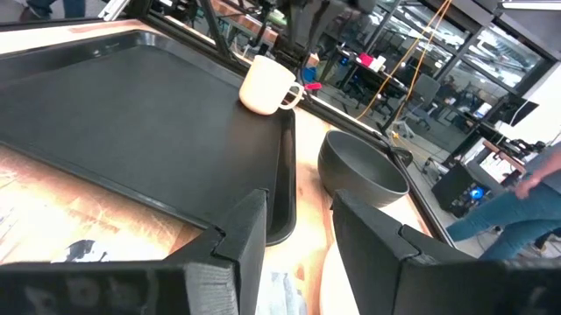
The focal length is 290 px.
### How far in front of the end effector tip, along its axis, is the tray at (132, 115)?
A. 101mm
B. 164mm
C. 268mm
C

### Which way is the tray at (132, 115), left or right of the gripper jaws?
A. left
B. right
A

